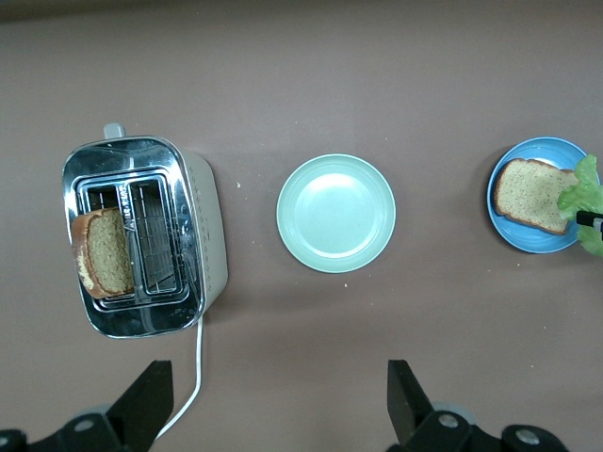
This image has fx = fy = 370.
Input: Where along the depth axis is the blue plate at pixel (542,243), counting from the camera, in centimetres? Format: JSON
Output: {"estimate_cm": 63.0}
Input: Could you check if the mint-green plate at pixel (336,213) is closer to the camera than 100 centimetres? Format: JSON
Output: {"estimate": true}
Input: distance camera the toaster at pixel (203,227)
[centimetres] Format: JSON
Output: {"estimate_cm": 48.0}
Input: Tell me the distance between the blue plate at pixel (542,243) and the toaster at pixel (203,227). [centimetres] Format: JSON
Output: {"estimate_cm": 56.8}
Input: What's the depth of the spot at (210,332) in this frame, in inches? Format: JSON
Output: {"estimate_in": 25.2}
